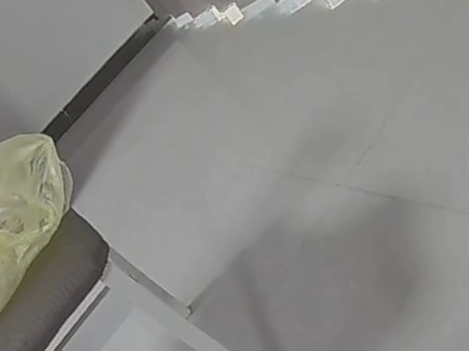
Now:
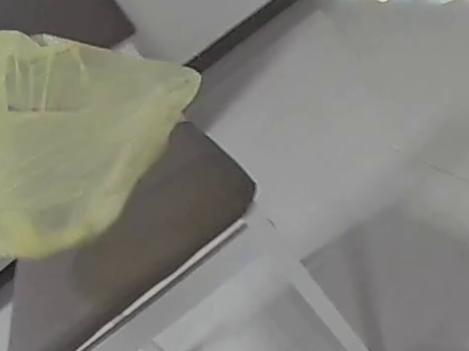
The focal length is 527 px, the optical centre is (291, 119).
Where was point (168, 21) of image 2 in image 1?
[19, 84]
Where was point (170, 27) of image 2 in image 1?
[23, 90]
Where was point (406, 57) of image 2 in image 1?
[265, 74]
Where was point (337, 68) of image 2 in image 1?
[200, 98]
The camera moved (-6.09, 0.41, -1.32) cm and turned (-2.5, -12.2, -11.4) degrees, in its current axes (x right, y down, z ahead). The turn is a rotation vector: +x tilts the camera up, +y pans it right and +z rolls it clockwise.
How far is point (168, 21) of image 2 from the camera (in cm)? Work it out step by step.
Match in image 1: (19, 84)
Lens distortion: too large to triangulate
Depth by eye ≈ 245.6 cm
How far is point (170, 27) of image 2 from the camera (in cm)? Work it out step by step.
Match in image 1: (23, 90)
Lens distortion: too large to triangulate
Depth by eye ≈ 246.7 cm
